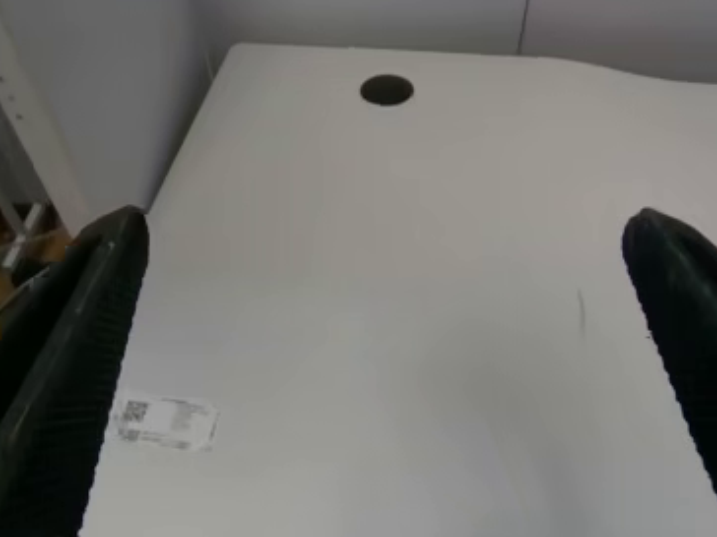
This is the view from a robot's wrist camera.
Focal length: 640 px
Compute the depth of the spot at 680,496 in camera coordinates. Answer in inches. Return JSON.
=> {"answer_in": 16.3}
Estimate the camera's range to the spot at 621,117. Answer in inches. Return JSON.
=> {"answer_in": 26.2}
What depth does the camera see the white label seen at 168,421 at? Answer in inches. Return JSON.
=> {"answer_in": 17.9}
